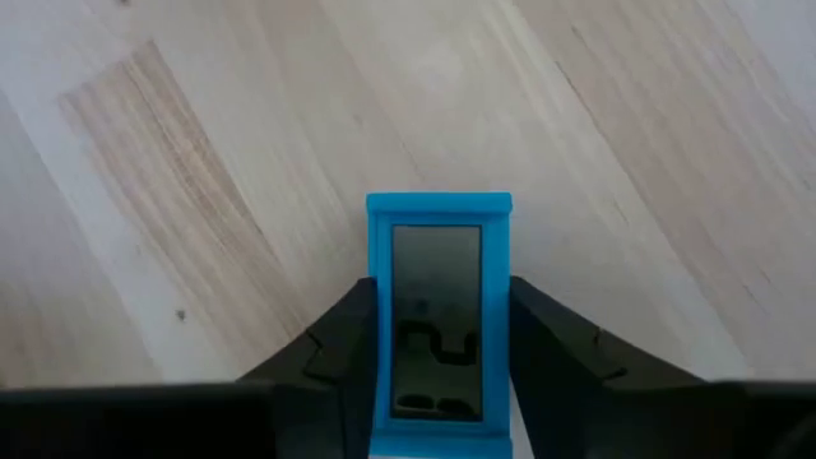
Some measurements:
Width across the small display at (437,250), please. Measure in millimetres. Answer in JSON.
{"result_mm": 21}
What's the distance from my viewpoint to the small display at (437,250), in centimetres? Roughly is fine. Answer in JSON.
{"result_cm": 10}
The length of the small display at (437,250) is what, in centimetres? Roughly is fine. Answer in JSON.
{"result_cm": 5}
